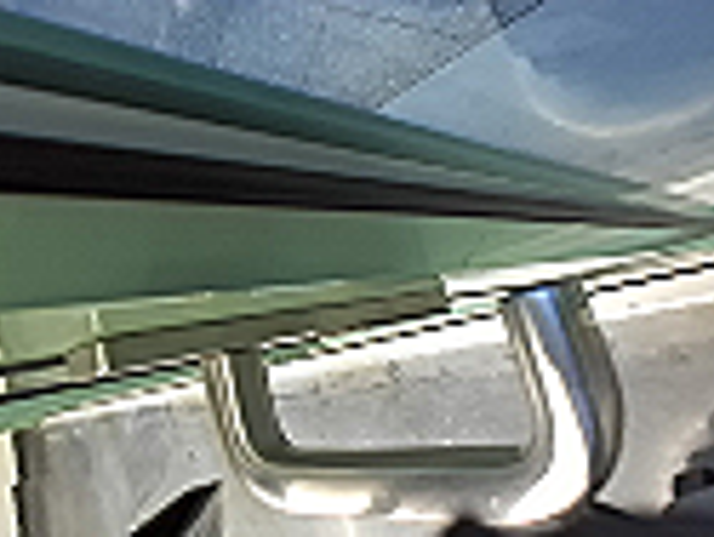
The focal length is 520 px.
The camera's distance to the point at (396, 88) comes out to 5.8 in.
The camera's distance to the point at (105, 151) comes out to 3.8 in.
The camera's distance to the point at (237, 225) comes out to 5.0 in.
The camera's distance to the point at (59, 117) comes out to 3.6 in.
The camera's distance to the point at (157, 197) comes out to 4.1 in.
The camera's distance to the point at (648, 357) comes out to 41.3 in.
